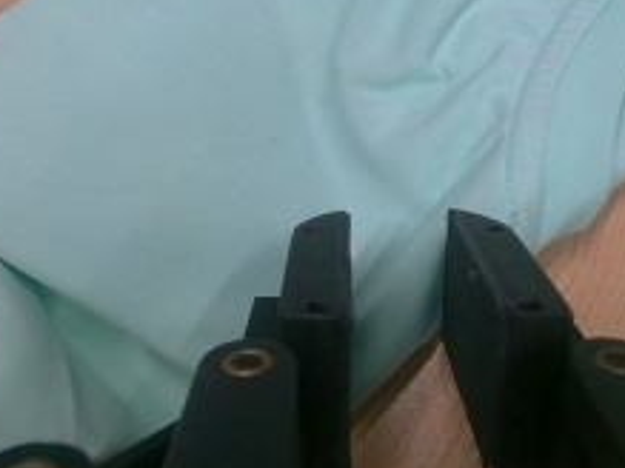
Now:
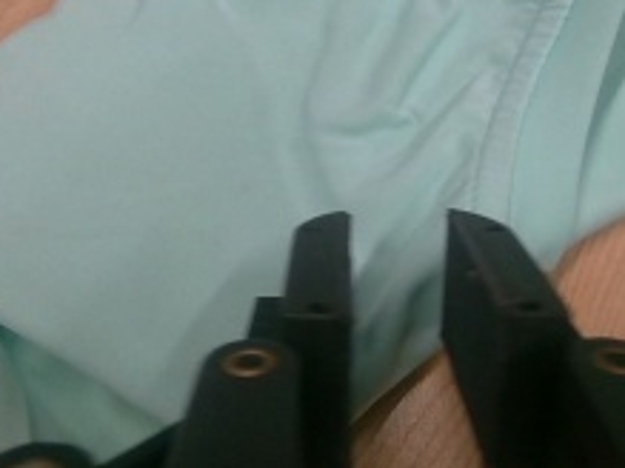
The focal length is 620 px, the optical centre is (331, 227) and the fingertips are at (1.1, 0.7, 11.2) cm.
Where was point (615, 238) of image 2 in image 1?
out of view
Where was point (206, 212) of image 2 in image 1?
[232, 169]
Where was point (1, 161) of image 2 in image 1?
[26, 118]
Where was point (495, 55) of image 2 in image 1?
[536, 11]
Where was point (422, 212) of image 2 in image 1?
[454, 168]
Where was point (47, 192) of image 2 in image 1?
[73, 149]
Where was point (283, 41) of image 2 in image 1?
out of view
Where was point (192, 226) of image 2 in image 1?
[218, 184]
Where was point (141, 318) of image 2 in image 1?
[170, 275]
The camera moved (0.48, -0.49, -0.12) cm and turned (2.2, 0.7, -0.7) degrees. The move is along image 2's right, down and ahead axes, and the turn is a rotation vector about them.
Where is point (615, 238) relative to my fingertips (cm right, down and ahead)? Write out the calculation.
Same point in image 1: out of view, so can't triangulate
Estimated depth ≈ 12.8 cm
Right of the camera = (x - centre x) * depth / focal length = (615 - 331) * 12.8 / 620 = 5.9 cm
Down from the camera = (y - centre y) * depth / focal length = (238 - 227) * 12.8 / 620 = 0.2 cm
Offset = (right, down, depth) - fingertips = (5.9, 0.2, 12.8) - (1.1, 0.7, 11.2) = (4.8, -0.5, 1.6) cm
Is that point where the fingertips would close? no
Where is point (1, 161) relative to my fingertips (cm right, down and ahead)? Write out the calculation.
Same point in image 1: (26, 118)
Lens distortion: small
Without the rotation = (26, 118) rotated by (-2.2, -0.7, 0.7) degrees = (20, 138)
Shift in y = 138 - 161 = -23 px
Pixels from centre = 138 - 227 = -89 px
Depth = (focal length * move down - pixels from centre * move ahead) / shift = (620 * (-0.49) - (-89) * (-0.12)) / (-23) = (-303.8 - 10.68) / (-23) = -314.48 / (-23) = 13.7 cm
Right of the camera = (x - centre x) * depth / focal length = (1 - 331) * 13.7 / 620 = -7.3 cm
Down from the camera = (y - centre y) * depth / focal length = (161 - 227) * 13.7 / 620 = -1.5 cm
Offset = (right, down, depth) - fingertips = (-7.3, -1.5, 13.7) - (1.1, 0.7, 11.2) = (-8.4, -2.2, 2.5) cm
Is that point where the fingertips would close? no
